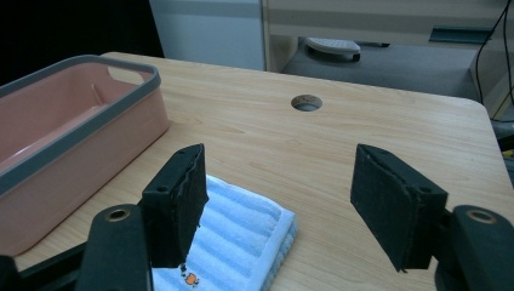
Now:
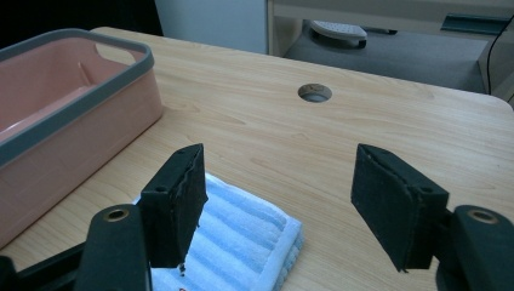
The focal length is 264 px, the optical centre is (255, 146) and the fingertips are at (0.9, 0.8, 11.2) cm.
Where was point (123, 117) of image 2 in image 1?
[134, 130]
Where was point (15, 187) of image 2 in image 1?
[44, 191]
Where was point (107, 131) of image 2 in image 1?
[120, 143]
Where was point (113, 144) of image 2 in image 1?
[125, 155]
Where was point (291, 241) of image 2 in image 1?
[285, 229]
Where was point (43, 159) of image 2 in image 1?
[67, 167]
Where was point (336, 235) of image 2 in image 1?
[327, 225]
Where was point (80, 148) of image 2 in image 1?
[98, 158]
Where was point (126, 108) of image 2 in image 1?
[137, 122]
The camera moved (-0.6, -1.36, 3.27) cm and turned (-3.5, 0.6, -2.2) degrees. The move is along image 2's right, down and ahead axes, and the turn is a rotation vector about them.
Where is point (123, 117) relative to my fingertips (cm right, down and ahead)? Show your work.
Match in image 1: (134, 130)
Lens distortion: small
With the camera's turn undone = (134, 130) rotated by (3.5, -0.6, 2.2) degrees = (131, 109)
Parallax in x = 131 - 123 = 8 px, too small to triangulate
Depth ≈ 29.4 cm
Right of the camera ≈ -14.9 cm
Down from the camera ≈ -3.3 cm
Offset = (right, down, depth) - fingertips = (-14.9, -3.3, 29.4) - (0.9, 0.8, 11.2) = (-15.8, -4.1, 18.2) cm
Between the fingers? no
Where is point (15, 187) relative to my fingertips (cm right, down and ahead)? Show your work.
Match in image 1: (44, 191)
Lens distortion: small
With the camera's turn undone = (44, 191) rotated by (3.5, -0.6, 2.2) degrees = (40, 167)
Parallax in x = 40 - 15 = 25 px
Pixels from centre = 40 - 255 = -215 px
Depth = (focal length × move right - pixels from centre × move ahead) / parallax = (264 × (-0.6) - (-215) × 3.27) / 25 = (-158.4 - (-703.05)) / 25 = 544.65 / 25 = 21.8 cm
Right of the camera ≈ -20.1 cm
Down from the camera ≈ 3.4 cm
Offset = (right, down, depth) - fingertips = (-20.1, 3.4, 21.8) - (0.9, 0.8, 11.2) = (-21.0, 2.6, 10.6) cm
Between the fingers? no
